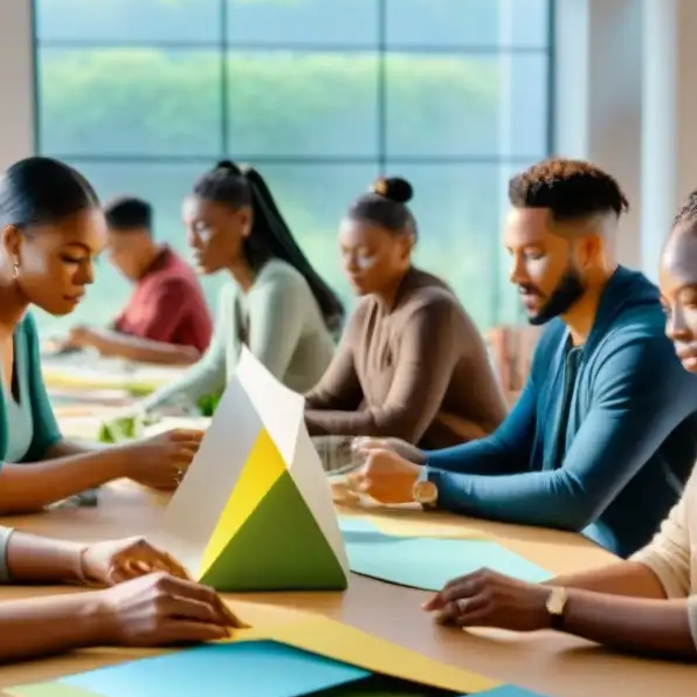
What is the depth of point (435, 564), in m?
1.998
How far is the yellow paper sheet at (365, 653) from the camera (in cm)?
153.1
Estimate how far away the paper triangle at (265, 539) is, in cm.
184.4
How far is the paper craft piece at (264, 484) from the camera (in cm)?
185.6
